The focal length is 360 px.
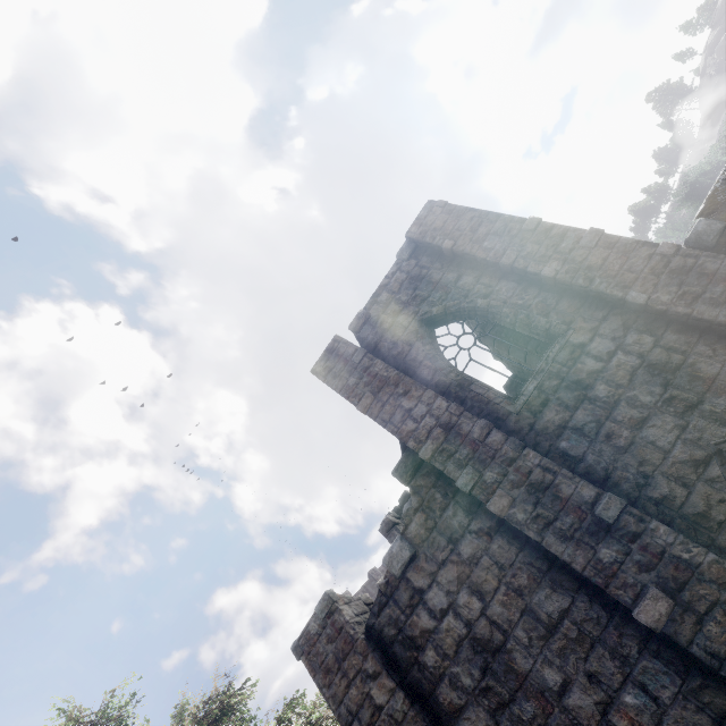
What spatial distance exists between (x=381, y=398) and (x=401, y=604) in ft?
13.6

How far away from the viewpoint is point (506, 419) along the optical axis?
289 inches

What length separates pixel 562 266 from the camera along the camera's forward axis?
770 cm

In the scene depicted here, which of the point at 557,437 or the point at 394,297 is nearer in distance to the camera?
the point at 557,437

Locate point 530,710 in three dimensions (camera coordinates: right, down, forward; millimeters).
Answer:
(2575, 5350, 5586)

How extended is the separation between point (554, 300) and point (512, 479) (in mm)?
3952

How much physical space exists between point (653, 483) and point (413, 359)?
5070mm

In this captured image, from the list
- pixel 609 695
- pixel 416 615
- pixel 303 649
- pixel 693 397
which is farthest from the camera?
pixel 303 649

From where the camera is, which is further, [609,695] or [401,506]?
[401,506]

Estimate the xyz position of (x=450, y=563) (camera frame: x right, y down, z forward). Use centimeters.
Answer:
(166, 377, 684)

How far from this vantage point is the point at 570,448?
659cm

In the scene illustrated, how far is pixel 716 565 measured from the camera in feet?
16.3

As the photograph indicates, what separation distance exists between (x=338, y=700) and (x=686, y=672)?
553 cm

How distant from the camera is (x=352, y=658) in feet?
22.4

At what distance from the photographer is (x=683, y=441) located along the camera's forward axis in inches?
231

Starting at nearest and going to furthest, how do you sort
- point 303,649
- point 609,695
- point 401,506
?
point 609,695, point 303,649, point 401,506

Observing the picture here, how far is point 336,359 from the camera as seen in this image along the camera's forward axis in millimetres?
9812

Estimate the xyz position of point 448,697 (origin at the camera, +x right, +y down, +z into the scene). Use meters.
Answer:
(1.44, 5.63, 6.12)

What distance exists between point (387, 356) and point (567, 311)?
13.7 feet

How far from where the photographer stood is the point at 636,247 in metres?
7.11

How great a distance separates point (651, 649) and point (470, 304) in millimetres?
6789

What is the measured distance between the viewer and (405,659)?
6621 mm

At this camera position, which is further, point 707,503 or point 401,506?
point 401,506
